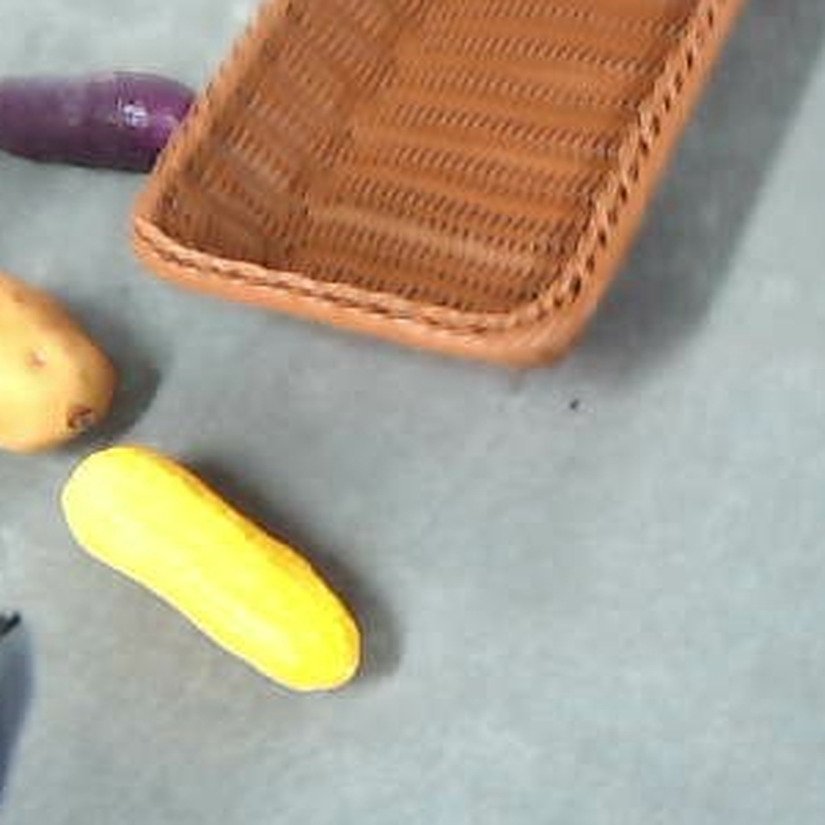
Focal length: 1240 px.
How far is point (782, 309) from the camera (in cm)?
44.2
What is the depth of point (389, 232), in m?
0.503
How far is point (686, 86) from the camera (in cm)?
42.8
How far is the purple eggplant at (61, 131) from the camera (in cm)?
56.0
